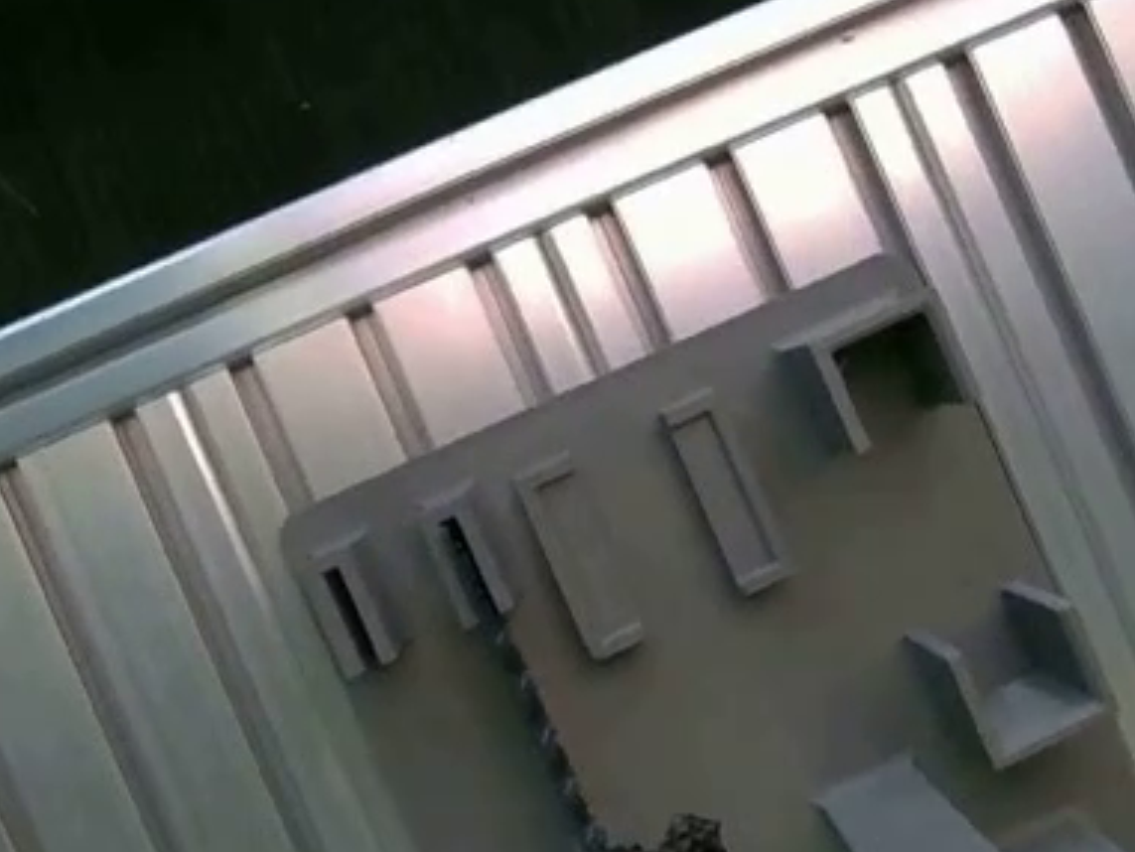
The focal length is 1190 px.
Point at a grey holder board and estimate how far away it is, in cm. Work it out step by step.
Pixel: (1029, 710)
Opposite edges: (953, 705), (1077, 640)
Apparent size = sqrt((1077 - 953)^2 + (705 - 640)^2) = 140 px
Physical size ≈ 3.9 cm
Depth = focal length * physical size / apparent size = 1190 * 3.9 / 140 = 33.1 cm
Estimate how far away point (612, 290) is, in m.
0.363
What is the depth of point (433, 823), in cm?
35.5
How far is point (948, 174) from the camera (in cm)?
36.4
